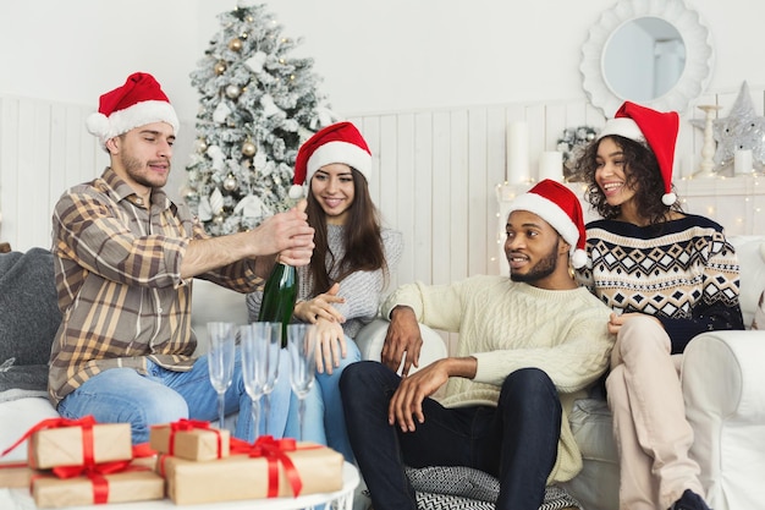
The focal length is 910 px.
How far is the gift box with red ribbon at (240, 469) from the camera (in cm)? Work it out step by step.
Edge pixels: (163, 475), (344, 462)
Actual span ≈ 26.9 cm
Span in the image = √((344 - 163)² + (475 - 462)²) = 181 px
Depth = focal length × actual span / span in the image = 910 × 26.9 / 181 = 135.2 cm
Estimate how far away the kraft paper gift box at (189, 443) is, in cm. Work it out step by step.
Edge pixels: (149, 438), (230, 442)
Actual span ≈ 12.1 cm
Span in the image = √((230 - 149)² + (442 - 438)²) = 81 px
Depth = focal length × actual span / span in the image = 910 × 12.1 / 81 = 135.9 cm
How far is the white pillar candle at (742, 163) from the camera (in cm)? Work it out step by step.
Edge pixels: (743, 149), (743, 174)
Actual span ≈ 10.8 cm
Span in the image = 174 - 149 = 25 px
Depth = focal length × actual span / span in the image = 910 × 10.8 / 25 = 393.1 cm
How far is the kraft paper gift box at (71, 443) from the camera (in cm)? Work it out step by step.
Edge pixels: (27, 451), (131, 440)
Actual span ≈ 15.1 cm
Span in the image = √((131 - 27)² + (451 - 440)²) = 105 px
Depth = focal length × actual span / span in the image = 910 × 15.1 / 105 = 130.9 cm
